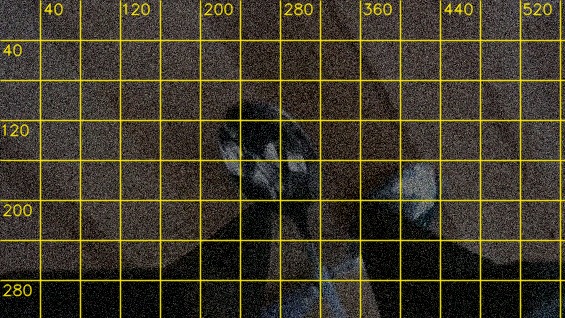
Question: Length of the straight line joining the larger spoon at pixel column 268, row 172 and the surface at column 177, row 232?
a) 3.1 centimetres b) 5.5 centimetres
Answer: b

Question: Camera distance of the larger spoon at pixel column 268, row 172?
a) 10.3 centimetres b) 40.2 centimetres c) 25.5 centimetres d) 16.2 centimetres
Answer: a

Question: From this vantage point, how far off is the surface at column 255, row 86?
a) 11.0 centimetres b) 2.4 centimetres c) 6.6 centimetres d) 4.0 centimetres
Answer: a

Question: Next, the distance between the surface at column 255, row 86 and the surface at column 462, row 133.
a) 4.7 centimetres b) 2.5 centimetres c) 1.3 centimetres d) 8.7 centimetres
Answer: d

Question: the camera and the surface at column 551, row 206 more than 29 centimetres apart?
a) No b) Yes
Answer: a

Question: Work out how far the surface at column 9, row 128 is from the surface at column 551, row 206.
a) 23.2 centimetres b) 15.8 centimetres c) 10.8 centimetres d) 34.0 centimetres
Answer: a

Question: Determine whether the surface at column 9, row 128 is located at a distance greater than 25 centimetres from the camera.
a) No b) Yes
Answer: a

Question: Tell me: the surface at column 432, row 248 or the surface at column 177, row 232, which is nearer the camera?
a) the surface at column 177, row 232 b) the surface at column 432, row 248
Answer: b

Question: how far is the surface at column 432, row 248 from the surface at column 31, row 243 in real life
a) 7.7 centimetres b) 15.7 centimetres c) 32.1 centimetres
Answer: b

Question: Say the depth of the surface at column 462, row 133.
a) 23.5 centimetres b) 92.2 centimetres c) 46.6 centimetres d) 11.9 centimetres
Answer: d

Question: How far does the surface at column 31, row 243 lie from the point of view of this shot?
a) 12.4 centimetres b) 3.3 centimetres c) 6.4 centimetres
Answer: a

